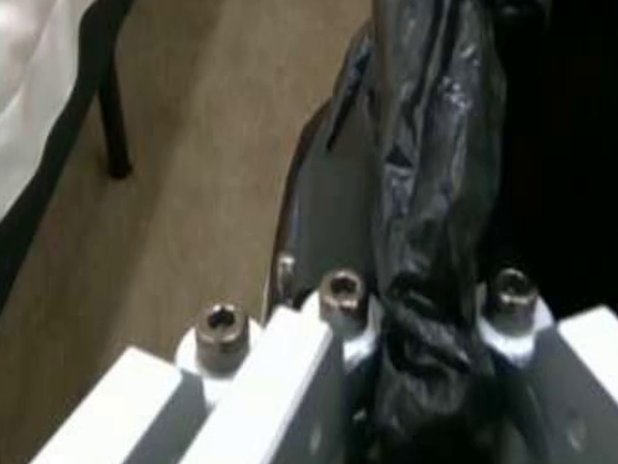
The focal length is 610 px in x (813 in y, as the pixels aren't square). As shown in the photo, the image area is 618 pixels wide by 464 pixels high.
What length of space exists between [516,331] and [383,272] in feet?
0.07

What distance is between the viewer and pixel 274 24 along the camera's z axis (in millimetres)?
908

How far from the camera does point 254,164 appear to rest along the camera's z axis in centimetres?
78.7

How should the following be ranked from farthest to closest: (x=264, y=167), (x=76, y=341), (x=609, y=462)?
(x=264, y=167), (x=76, y=341), (x=609, y=462)

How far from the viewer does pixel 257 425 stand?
0.07 metres

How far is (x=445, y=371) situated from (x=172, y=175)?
70.0cm

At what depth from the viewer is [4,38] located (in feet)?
0.96

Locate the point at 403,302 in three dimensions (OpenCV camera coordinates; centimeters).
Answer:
(1.4, 0.8, 9.5)

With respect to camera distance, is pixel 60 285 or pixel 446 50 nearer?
pixel 446 50

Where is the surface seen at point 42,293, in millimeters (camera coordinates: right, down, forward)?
(-288, 48, 672)

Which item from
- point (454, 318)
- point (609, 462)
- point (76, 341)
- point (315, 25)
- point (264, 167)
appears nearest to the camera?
point (609, 462)

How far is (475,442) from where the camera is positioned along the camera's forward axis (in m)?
0.09

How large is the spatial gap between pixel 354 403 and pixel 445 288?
1.9 cm

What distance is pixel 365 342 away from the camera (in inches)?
3.76

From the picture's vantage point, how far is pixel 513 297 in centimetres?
9.7

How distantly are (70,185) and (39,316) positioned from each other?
13.3cm

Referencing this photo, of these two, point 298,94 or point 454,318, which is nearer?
point 454,318

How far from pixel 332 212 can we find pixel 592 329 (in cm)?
4.8

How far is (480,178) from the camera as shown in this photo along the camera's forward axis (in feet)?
0.33

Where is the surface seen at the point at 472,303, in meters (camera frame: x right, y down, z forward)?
(0.026, 0.008, 0.097)

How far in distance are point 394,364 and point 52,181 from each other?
469 mm

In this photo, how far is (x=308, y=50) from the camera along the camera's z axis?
2.928ft

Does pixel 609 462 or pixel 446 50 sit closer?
pixel 609 462
